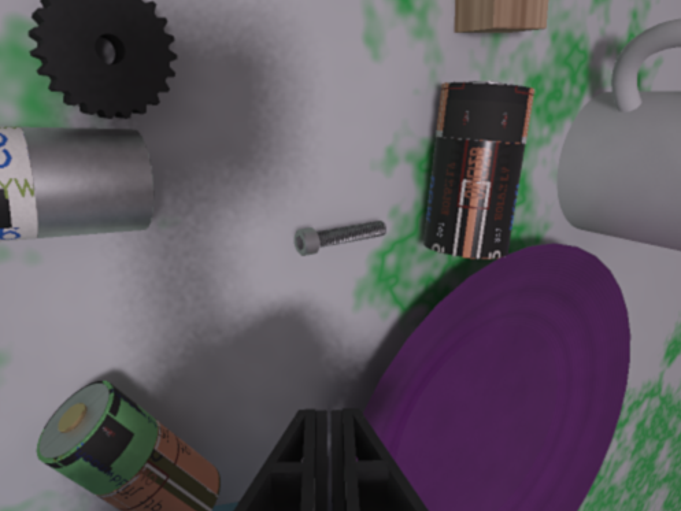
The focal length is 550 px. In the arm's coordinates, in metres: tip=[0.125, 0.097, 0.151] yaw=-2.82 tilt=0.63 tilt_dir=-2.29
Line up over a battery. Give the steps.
Battery: at (129, 460)
Spot straight below the gripper: (194, 308)
Gap right in the picture ≈ -0.030 m
Gap up in the picture ≈ -0.030 m
Picture right, in the arm's axes = (cos(yaw), sin(yaw)) = (cos(-2.82), sin(-2.82)) = (-0.949, -0.316)
Picture up, in the arm's axes = (-sin(yaw), cos(yaw)) = (0.316, -0.949)
Move = gap right × picture right + gap up × picture up = -0.030 × (-0.949, -0.316) + (-0.030) × (0.316, -0.949) = (0.019, 0.038) m
Goal = tip + move = (0.125, 0.097) + (0.019, 0.038) = (0.144, 0.135) m
Distance to move = √(0.019² + 0.038²) = 0.042 m
Lined up to begin with (within 0.02 m)? 0.042 ≥ 0.02, so no
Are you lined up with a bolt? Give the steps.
Bolt: at (336, 236)
Spot straight below the gripper: (194, 308)
Gap right in the picture ≈ 0.050 m
Gap up in the picture ≈ 0.018 m
Picture right, in the arm's axes = (cos(yaw), sin(yaw)) = (cos(-2.82), sin(-2.82)) = (-0.949, -0.316)
Picture up, in the arm's axes = (-sin(yaw), cos(yaw)) = (0.316, -0.949)
Move = gap right × picture right + gap up × picture up = 0.050 × (-0.949, -0.316) + 0.018 × (0.316, -0.949) = (-0.042, -0.033) m
Goal = tip + move = (0.125, 0.097) + (-0.042, -0.033) = (0.083, 0.064) m
Distance to move = √((-0.042)² + (-0.033)²) = 0.053 m
Lined up (within 0.02 m)? 0.053 ≥ 0.02, so no
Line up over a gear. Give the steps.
Gear: at (118, 26)
Spot straight below the gripper: (194, 308)
Gap right in the picture ≈ -0.015 m
Gap up in the picture ≈ 0.081 m
Picture right, in the arm's axes = (cos(yaw), sin(yaw)) = (cos(-2.82), sin(-2.82)) = (-0.949, -0.316)
Picture up, in the arm's axes = (-sin(yaw), cos(yaw)) = (0.316, -0.949)
Move = gap right × picture right + gap up × picture up = -0.015 × (-0.949, -0.316) + 0.081 × (0.316, -0.949) = (0.040, -0.072) m
Goal = tip + move = (0.125, 0.097) + (0.040, -0.072) = (0.165, 0.025) m
Distance to move = √(0.040² + (-0.072)²) = 0.082 m
Lined up to begin with (within 0.02 m)? 0.082 ≥ 0.02, so no
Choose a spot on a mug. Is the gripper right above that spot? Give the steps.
Mug: at (654, 152)
Spot straight below the gripper: (194, 308)
Gap right in the picture ≈ 0.185 m
Gap up in the picture ≈ 0.042 m
Picture right, in the arm's axes = (cos(yaw), sin(yaw)) = (cos(-2.82), sin(-2.82)) = (-0.949, -0.316)
Picture up, in the arm's axes = (-sin(yaw), cos(yaw)) = (0.316, -0.949)
Move = gap right × picture right + gap up × picture up = 0.185 × (-0.949, -0.316) + 0.042 × (0.316, -0.949) = (-0.162, -0.098) m
Goal = tip + move = (0.125, 0.097) + (-0.162, -0.098) = (-0.037, -0.001) m
Distance to move = √((-0.162)² + (-0.098)²) = 0.189 m
Lined up (within 0.02 m)? 0.189 ≥ 0.02, so no
